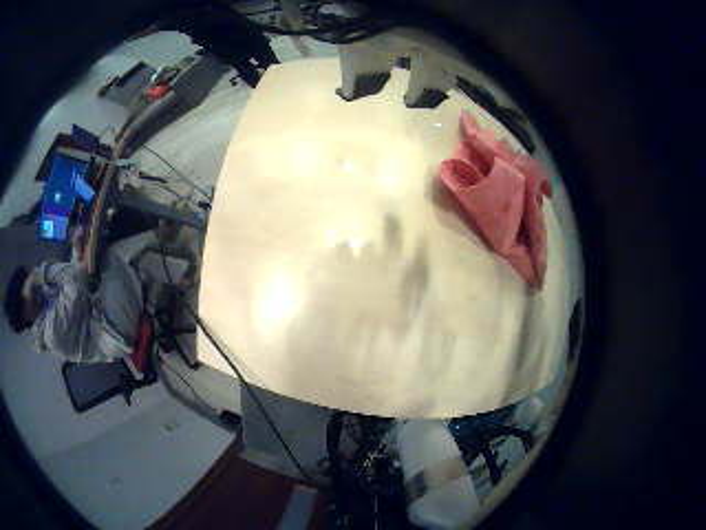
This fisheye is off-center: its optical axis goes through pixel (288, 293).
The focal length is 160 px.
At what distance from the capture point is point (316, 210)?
0.639 ft

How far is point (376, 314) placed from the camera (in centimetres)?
18.4

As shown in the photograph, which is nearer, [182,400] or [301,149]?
[301,149]

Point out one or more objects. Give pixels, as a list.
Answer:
- cloth (497,195)

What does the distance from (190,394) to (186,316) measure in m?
0.84

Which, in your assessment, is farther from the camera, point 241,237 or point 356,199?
point 241,237

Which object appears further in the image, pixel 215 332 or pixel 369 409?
pixel 215 332

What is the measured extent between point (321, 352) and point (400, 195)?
227 millimetres

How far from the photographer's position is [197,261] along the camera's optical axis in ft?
3.86

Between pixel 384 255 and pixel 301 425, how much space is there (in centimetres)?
46.3

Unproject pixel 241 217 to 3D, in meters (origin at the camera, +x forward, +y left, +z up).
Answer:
(0.226, 0.069, 0.113)

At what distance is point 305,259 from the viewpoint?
0.668ft

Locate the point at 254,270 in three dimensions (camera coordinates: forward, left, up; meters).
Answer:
(0.225, 0.046, 0.033)

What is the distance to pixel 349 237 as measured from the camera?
0.611 feet

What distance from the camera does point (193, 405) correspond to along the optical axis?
1.31m

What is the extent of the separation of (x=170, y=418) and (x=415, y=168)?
2.02 meters

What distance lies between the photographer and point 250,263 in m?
0.23

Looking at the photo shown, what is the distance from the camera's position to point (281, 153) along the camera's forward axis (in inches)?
7.92
